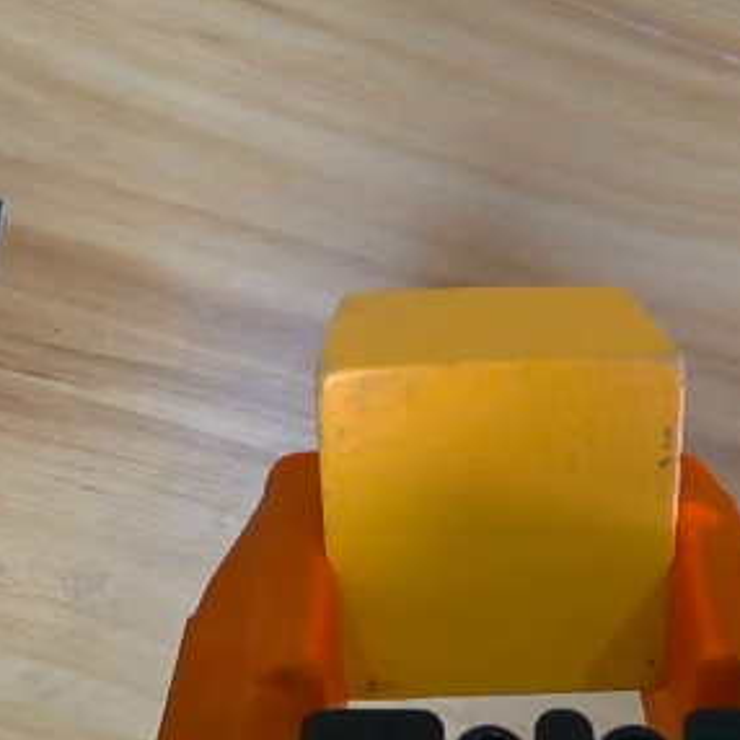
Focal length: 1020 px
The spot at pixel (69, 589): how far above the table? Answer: about 0.0 cm
